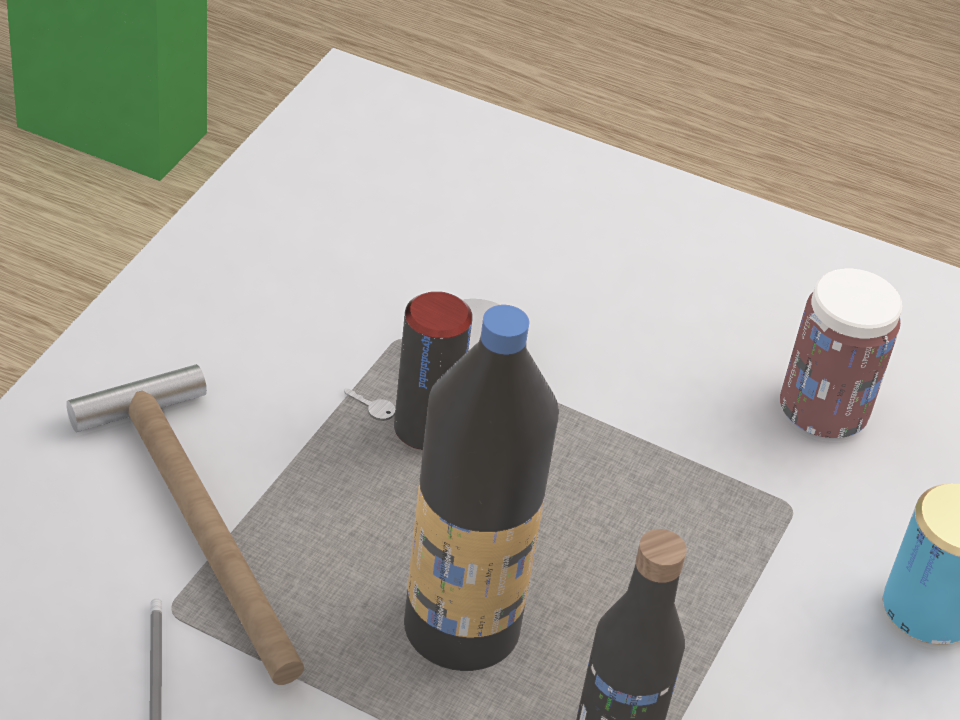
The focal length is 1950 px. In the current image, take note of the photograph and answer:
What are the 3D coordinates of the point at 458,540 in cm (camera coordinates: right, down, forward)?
(-1.5, 12.4, 133.8)

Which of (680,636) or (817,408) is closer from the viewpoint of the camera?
(680,636)

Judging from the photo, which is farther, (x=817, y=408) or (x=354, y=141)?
(x=354, y=141)

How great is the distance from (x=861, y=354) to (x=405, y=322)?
14.63 inches

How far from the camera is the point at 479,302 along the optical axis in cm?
167.6

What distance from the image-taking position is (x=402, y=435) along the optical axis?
158.6 cm

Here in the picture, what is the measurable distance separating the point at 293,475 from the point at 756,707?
16.02 inches

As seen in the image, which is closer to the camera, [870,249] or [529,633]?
[529,633]

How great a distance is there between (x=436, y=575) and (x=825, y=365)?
0.409m

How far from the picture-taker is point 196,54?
2.817 metres

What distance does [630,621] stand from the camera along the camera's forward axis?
1.263 metres

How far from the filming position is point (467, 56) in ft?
10.391

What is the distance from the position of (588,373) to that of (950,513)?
0.359 meters

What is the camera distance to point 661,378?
1.683 metres

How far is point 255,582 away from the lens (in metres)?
1.447

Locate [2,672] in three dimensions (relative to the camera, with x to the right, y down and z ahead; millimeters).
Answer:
(-342, 224, 1396)

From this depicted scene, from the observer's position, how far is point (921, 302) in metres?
1.789
